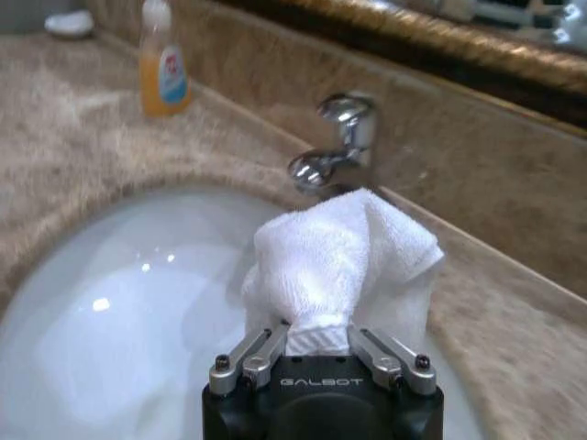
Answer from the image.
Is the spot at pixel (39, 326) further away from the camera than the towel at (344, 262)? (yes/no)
yes

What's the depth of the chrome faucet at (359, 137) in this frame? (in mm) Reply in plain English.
It's 325 mm away.

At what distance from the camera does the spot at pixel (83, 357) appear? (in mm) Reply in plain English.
Around 324 mm.

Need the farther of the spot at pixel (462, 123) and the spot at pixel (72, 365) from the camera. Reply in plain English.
The spot at pixel (462, 123), I'd say.

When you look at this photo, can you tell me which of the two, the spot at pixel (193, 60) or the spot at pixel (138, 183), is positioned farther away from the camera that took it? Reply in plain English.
It's the spot at pixel (193, 60).

